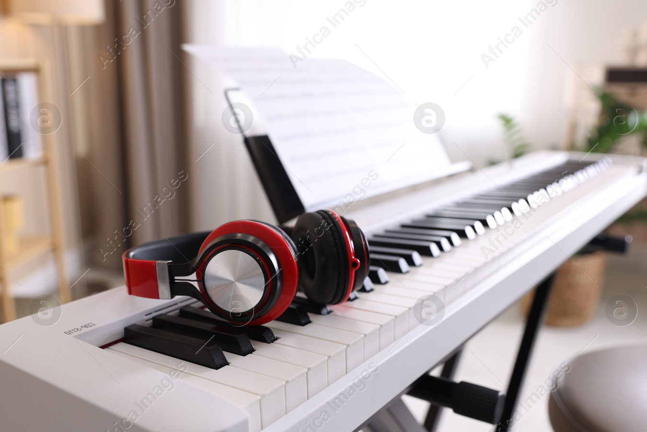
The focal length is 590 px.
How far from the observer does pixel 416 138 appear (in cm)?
123

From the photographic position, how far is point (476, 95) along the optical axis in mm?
3162

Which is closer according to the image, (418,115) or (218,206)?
(418,115)

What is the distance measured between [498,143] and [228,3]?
167 cm

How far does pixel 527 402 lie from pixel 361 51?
1.89 m

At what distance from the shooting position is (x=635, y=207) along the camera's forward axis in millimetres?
2800

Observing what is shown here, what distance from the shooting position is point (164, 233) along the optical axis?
3.39m

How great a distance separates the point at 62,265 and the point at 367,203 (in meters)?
1.64

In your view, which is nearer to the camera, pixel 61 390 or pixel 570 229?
pixel 61 390

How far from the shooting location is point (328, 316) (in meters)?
0.65

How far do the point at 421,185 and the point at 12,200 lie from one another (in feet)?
6.79

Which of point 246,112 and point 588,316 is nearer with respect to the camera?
point 588,316

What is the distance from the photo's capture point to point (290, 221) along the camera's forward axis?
1008mm

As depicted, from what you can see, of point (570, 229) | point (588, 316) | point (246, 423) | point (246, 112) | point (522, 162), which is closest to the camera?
point (246, 423)

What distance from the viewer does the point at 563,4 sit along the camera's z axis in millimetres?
3064

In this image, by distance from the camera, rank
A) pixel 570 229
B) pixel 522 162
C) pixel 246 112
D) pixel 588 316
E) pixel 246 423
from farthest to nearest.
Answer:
pixel 246 112 → pixel 588 316 → pixel 522 162 → pixel 570 229 → pixel 246 423

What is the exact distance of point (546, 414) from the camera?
1.94m

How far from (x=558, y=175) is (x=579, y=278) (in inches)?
47.6

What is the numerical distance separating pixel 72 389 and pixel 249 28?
9.88 feet

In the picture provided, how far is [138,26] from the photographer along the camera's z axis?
318cm

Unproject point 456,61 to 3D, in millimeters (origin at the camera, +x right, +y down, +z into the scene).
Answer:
(702, -817, 3111)

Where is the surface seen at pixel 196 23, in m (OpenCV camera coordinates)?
(-0.69, -1.05, 3.23)

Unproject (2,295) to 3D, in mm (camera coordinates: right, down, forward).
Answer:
(-1116, 278, 2079)
